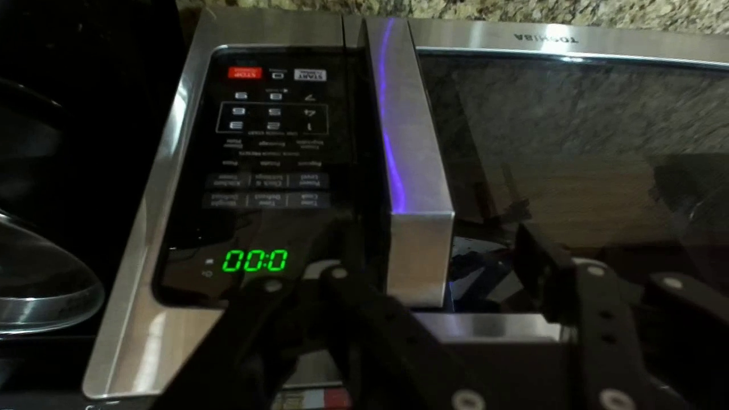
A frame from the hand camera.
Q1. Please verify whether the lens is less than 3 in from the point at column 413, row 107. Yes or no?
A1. no

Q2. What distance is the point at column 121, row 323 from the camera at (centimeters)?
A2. 16.0 cm

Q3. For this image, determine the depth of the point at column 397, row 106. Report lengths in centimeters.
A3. 19.4 cm

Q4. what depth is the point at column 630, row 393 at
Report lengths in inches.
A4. 2.8 in

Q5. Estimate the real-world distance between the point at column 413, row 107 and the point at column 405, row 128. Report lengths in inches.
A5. 0.6 in

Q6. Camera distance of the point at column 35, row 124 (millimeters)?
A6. 304 mm

